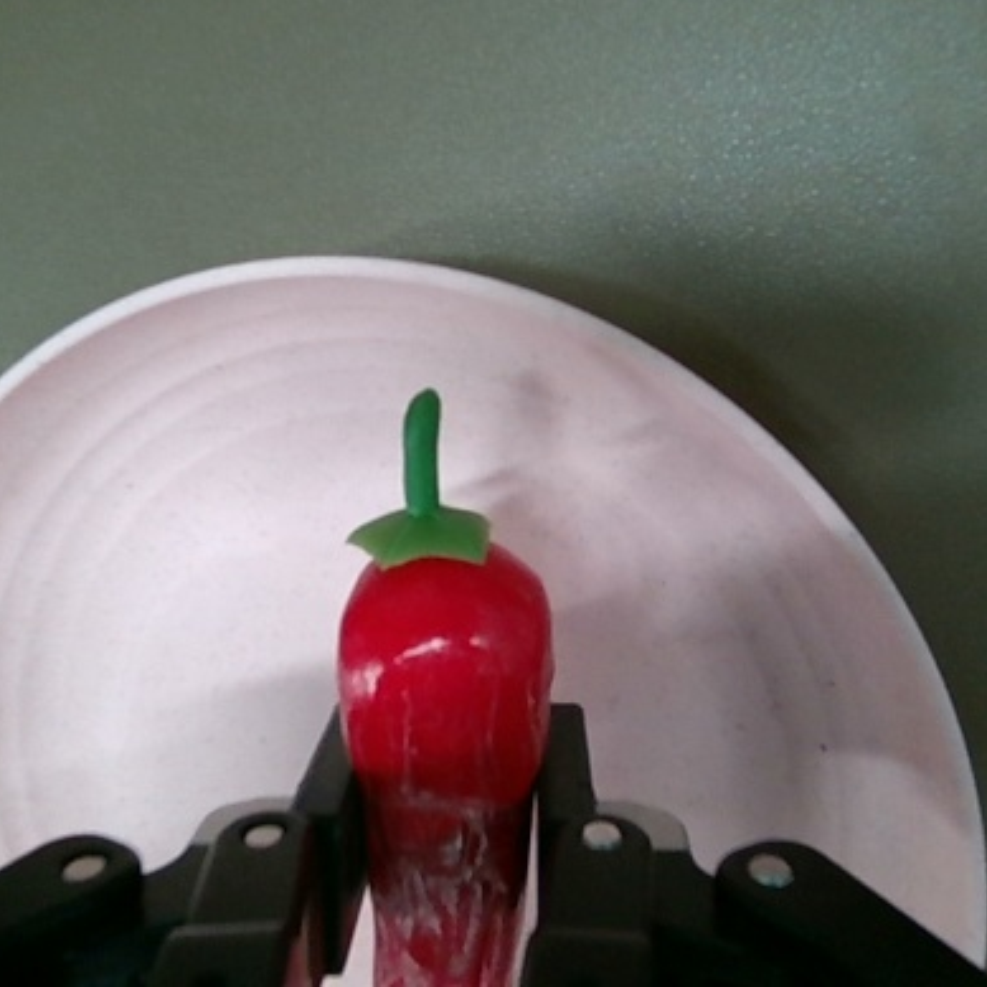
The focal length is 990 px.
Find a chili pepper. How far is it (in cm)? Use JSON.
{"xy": [445, 671], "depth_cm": 12.2}
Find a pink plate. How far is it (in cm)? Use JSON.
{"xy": [79, 531], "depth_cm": 17.8}
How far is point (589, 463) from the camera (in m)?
0.159
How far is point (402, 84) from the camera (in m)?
0.170
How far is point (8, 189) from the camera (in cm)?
18.9
